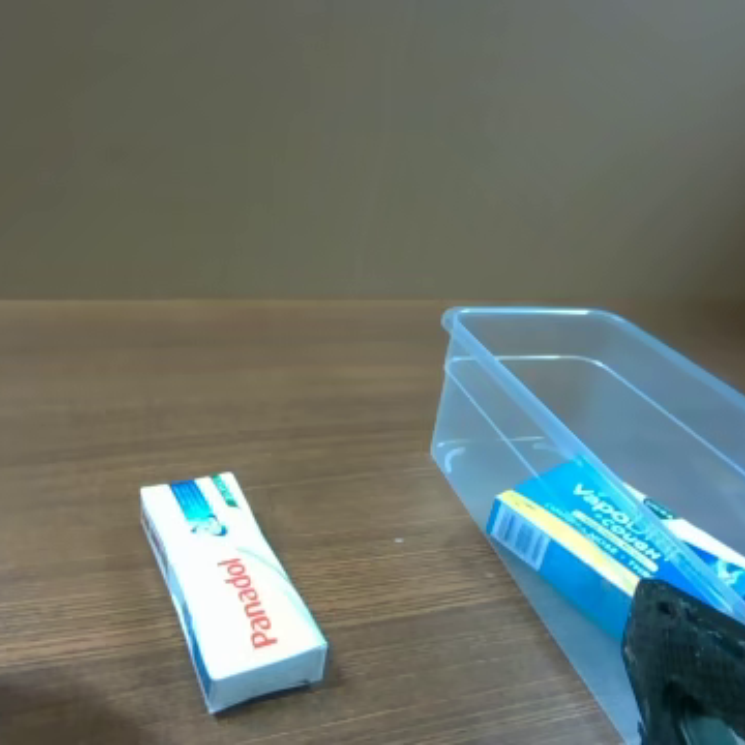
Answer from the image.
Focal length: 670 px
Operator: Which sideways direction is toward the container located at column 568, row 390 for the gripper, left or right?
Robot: Right
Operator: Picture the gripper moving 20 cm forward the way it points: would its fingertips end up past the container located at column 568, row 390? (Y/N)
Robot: N
